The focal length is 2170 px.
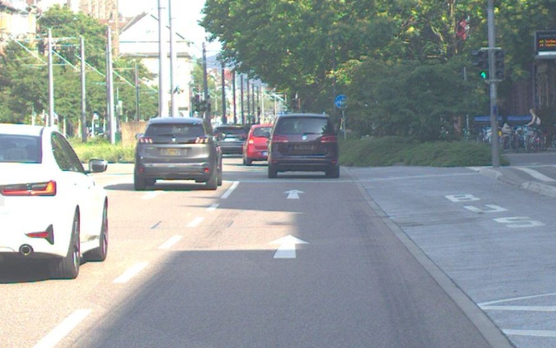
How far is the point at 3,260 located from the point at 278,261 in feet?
14.1

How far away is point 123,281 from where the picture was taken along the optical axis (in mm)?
19591

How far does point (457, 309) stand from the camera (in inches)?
656

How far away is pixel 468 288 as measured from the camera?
18811 millimetres

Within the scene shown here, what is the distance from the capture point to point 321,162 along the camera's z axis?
2181 inches

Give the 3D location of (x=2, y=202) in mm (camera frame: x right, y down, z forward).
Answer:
(-2373, 242, 18729)

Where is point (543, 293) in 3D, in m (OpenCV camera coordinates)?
(2.16, 0.97, 17.61)

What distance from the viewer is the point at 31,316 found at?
16.2 m

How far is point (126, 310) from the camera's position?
1669 centimetres

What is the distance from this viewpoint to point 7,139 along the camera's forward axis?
1928cm

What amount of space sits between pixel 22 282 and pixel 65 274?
1.34 feet

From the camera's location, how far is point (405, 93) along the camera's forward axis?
6892cm

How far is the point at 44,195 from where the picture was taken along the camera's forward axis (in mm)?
18880

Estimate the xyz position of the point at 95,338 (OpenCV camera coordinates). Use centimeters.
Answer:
(-124, 111, 1475)
